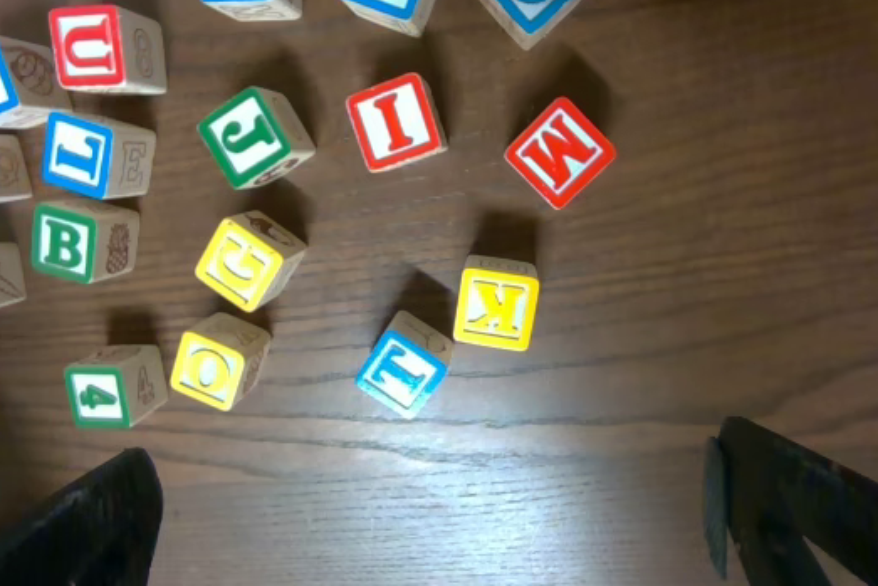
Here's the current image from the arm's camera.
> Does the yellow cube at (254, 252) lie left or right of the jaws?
Left
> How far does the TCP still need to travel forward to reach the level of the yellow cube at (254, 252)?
135 mm
